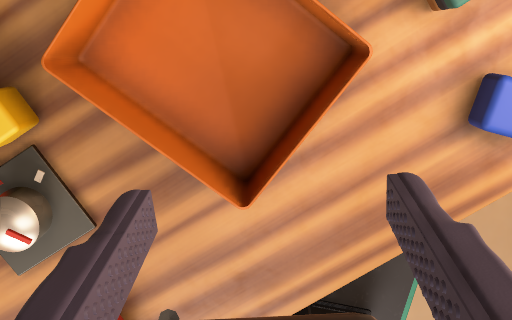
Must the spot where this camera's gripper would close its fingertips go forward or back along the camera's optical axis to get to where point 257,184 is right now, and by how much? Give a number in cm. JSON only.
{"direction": "forward", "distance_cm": 33.0}

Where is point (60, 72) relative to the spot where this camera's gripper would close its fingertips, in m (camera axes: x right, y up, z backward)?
(-0.190, 0.098, -0.287)

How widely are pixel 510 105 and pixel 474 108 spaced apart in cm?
4.0

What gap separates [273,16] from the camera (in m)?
0.51

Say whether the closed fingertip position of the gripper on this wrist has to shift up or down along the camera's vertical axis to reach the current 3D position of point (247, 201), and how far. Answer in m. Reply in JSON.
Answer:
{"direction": "down", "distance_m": 0.027}

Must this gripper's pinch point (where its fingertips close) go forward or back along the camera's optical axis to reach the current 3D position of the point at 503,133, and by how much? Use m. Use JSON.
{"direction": "forward", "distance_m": 0.333}

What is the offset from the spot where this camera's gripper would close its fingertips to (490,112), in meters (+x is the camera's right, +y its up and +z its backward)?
(0.238, 0.064, -0.327)

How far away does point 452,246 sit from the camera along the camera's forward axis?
11.6 centimetres

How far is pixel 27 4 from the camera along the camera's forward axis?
20.17 inches

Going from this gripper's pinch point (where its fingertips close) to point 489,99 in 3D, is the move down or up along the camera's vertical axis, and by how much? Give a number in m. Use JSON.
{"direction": "up", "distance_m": 0.078}

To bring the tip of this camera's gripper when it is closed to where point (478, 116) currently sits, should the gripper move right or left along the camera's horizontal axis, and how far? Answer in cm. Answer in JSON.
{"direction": "right", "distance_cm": 23.3}

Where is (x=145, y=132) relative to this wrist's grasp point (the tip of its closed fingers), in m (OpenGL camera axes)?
(-0.114, 0.042, -0.304)

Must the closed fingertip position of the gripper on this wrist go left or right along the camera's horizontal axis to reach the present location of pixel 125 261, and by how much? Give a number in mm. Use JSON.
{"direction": "left", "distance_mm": 42}

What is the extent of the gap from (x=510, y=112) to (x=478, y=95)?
4.1 centimetres

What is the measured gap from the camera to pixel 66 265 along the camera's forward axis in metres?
0.12

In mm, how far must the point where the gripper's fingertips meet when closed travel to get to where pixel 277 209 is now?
404

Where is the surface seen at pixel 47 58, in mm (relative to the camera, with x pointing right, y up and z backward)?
(-194, 94, -445)

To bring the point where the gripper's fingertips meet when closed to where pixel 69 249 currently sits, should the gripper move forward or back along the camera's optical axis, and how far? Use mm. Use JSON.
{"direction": "back", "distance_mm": 37}

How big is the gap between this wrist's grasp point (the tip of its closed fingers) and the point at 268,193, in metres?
0.40

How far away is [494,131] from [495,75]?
0.06 metres
